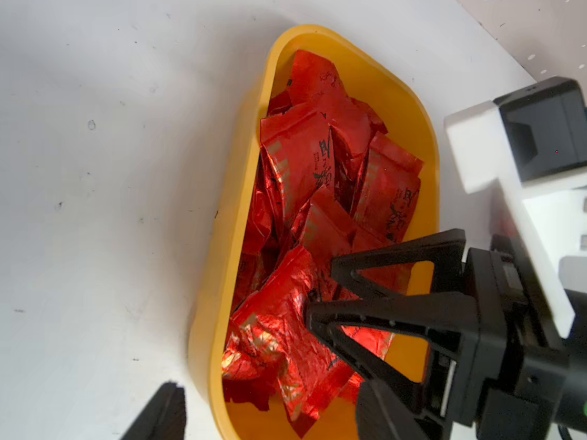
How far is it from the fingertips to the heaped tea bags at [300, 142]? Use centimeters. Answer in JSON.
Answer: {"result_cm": 13.4}
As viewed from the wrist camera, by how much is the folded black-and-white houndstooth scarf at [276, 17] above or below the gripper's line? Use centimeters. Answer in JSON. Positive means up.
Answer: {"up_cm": null}
